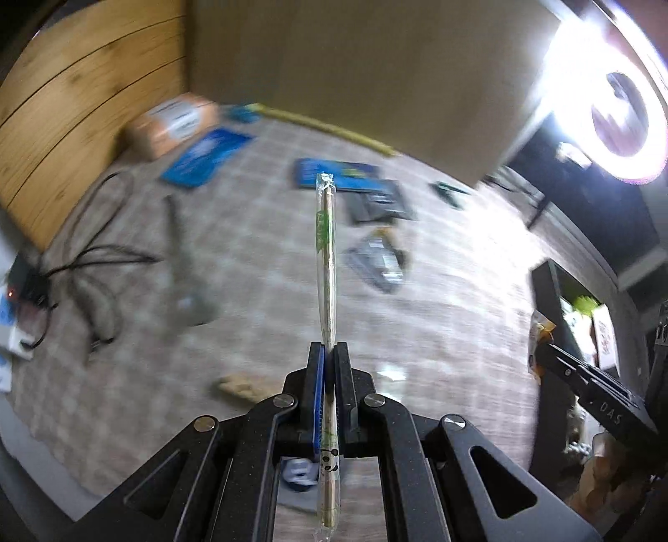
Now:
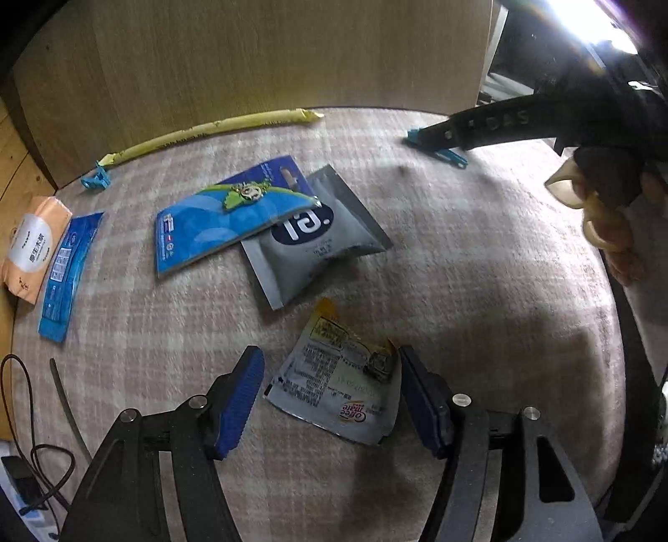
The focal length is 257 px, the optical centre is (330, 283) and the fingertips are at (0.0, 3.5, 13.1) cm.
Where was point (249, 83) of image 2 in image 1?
[368, 118]
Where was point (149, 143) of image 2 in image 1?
[290, 114]
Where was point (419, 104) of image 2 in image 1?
[449, 171]
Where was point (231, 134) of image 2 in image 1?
[346, 140]
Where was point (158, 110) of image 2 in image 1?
[308, 101]
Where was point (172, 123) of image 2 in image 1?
[312, 113]
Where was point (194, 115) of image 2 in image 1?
[327, 116]
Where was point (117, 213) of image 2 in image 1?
[264, 143]
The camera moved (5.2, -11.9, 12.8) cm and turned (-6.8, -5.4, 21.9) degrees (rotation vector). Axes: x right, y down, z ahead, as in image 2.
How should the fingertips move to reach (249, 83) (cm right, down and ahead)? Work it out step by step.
Same point in image 1: (368, 118)
Lens distortion: too large to triangulate
Estimated depth ≈ 16.7 cm
Right of the camera ≈ -7.2 cm
Down from the camera ≈ -17.7 cm
Offset = (right, down, depth) - fingertips = (-7.2, -17.7, 16.7) - (0.0, 3.5, 13.1) = (-7.2, -21.2, 3.6) cm
Is that point where the fingertips would close? no
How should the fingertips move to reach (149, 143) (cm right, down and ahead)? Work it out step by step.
Same point in image 1: (290, 114)
Lens distortion: too large to triangulate
Estimated depth ≈ 17.9 cm
Right of the camera ≈ -18.1 cm
Down from the camera ≈ -14.0 cm
Offset = (right, down, depth) - fingertips = (-18.1, -14.0, 17.9) - (0.0, 3.5, 13.1) = (-18.1, -17.5, 4.8) cm
Is that point where the fingertips would close? no
